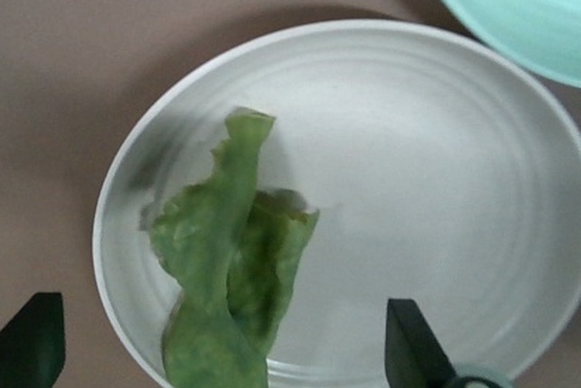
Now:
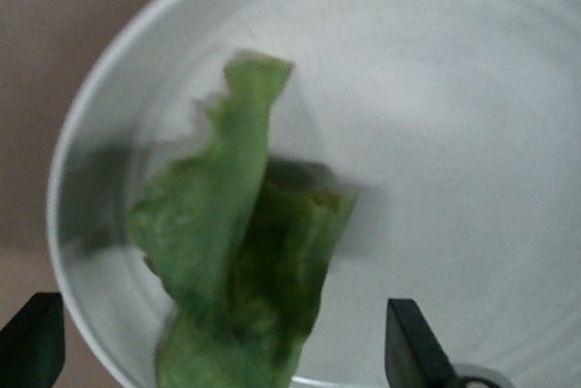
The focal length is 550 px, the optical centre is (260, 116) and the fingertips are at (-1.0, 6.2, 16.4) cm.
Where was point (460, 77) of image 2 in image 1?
[393, 129]
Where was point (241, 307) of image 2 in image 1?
[235, 294]
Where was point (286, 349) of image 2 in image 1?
[267, 324]
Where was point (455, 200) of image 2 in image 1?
[392, 217]
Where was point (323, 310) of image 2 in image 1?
[294, 297]
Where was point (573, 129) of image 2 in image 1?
[474, 167]
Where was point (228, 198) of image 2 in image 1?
[228, 214]
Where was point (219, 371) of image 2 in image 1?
[217, 344]
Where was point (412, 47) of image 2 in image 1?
[359, 107]
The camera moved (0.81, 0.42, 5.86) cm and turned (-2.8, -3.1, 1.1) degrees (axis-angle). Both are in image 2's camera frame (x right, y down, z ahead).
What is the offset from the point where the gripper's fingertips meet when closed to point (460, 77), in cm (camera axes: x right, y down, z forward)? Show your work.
Match in image 1: (393, 129)
Lens distortion: small
Corrected for the turn = (393, 129) rotated by (2.8, 3.1, -1.1) degrees = (425, 99)
Parallax in x = 425 - 460 = -35 px
Pixels from centre = 425 - 260 = 165 px
Depth = (focal length × move right - pixels from centre × move ahead) / parallax = (550 × 0.81 - 165 × 5.86) / (-35) = (445.5 - 966.9) / (-35) = -521.4 / (-35) = 14.9 cm
Right of the camera = (x - centre x) × depth / focal length = (460 - 260) × 14.9 / 550 = 5.4 cm
Down from the camera = (y - centre y) × depth / focal length = (77 - 116) × 14.9 / 550 = -1.1 cm
Offset = (right, down, depth) - fingertips = (5.4, -1.1, 14.9) - (-1.0, 6.2, 16.4) = (6.4, -7.3, -1.5) cm
If I closed now, would that point be between the fingertips? no
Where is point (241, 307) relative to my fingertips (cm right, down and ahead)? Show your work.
Match in image 1: (235, 294)
Lens distortion: small
Corrected for the turn = (235, 294) rotated by (2.8, 3.1, -1.1) degrees = (268, 265)
Parallax in y = 265 - 307 = -42 px
Pixels from centre = 265 - 116 = 149 px
Depth = (focal length × move down - pixels from centre × move ahead) / parallax = (550 × 0.42 - 149 × 5.86) / (-42) = (231 - 873.14) / (-42) = -642.14 / (-42) = 15.3 cm
Right of the camera = (x - centre x) × depth / focal length = (241 - 260) × 15.3 / 550 = -0.5 cm
Down from the camera = (y - centre y) × depth / focal length = (307 - 116) × 15.3 / 550 = 5.3 cm
Offset = (right, down, depth) - fingertips = (-0.5, 5.3, 15.3) - (-1.0, 6.2, 16.4) = (0.5, -0.9, -1.1) cm
If I closed now, would that point be between the fingertips? yes
